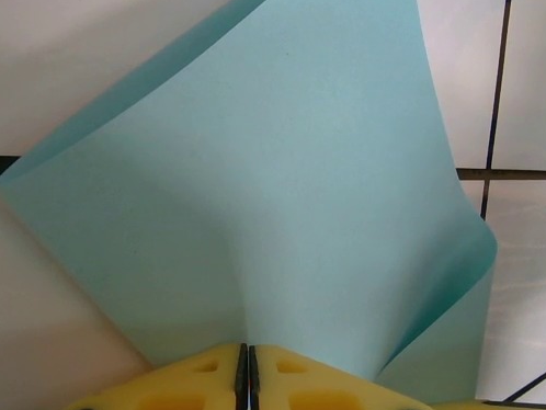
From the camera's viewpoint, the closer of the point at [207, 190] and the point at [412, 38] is the point at [207, 190].
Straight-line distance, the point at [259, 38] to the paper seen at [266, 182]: 2.9 cm.
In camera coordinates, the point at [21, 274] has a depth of 6.5 cm.
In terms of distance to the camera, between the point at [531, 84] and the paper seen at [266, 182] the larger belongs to the point at [531, 84].
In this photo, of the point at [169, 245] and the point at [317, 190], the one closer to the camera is the point at [169, 245].
